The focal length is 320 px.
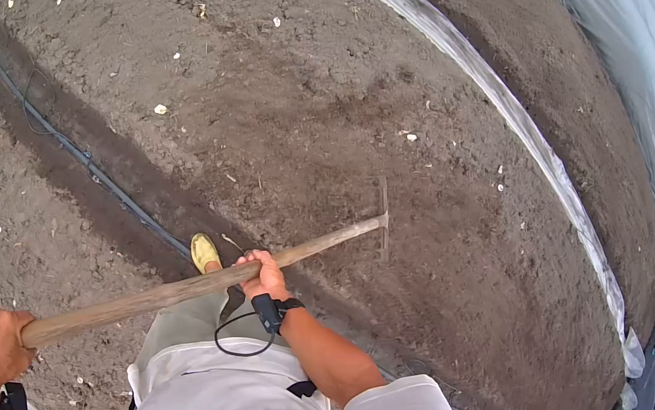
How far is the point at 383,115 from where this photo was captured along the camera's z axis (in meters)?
1.30

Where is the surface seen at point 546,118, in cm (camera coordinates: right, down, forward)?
(144.8, -54.7, 169.8)

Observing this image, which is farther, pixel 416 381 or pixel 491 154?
pixel 491 154

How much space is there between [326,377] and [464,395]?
184.3 centimetres

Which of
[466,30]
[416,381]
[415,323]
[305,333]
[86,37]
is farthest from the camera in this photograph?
[466,30]

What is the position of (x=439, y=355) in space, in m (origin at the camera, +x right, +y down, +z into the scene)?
(0.606, 0.772, 1.484)

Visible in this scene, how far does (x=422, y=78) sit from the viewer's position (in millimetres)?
1319

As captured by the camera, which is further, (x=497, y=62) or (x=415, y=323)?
(x=497, y=62)

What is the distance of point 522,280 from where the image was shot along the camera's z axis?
1615 millimetres

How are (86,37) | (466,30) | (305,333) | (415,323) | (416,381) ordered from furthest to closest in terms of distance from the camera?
(466,30), (415,323), (86,37), (305,333), (416,381)

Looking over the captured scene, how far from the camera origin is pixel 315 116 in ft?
4.01

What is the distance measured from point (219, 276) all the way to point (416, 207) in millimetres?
995

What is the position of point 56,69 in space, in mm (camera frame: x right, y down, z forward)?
(-1081, -566, 880)

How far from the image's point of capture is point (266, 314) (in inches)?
20.40

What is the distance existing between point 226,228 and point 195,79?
1.939ft

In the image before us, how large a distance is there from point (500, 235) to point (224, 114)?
1.44 m

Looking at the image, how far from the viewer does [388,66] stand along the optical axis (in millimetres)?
1295

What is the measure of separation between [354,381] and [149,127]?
104.1 cm

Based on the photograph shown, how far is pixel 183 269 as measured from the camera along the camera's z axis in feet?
3.90

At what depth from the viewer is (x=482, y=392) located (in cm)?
163.3

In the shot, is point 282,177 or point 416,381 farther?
point 282,177

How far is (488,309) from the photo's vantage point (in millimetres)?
1526

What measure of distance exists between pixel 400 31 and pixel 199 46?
2.884 ft
